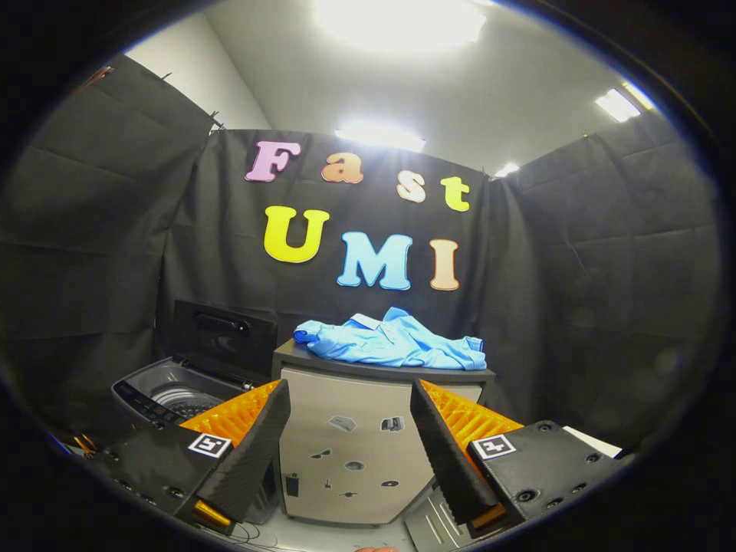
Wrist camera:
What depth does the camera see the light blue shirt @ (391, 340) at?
Roughly 573 mm from the viewpoint.

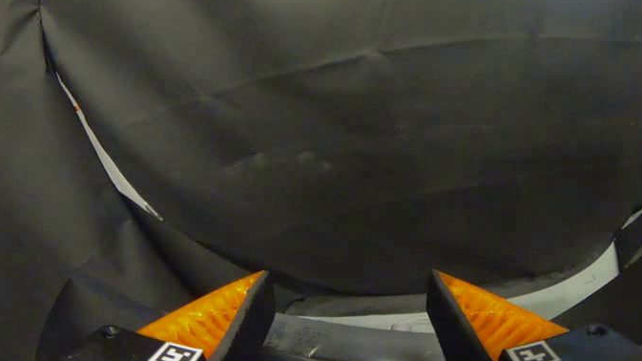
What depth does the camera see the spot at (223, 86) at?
Roughly 533 mm from the viewpoint.

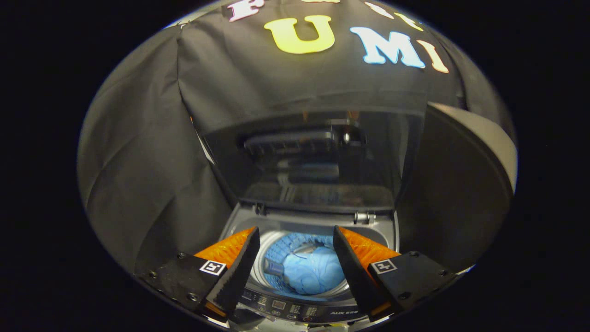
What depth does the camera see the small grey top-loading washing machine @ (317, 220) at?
Roughly 296 mm from the viewpoint.

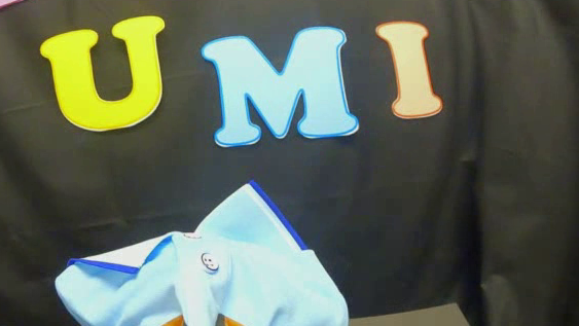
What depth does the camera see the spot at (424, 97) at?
Roughly 853 mm from the viewpoint.

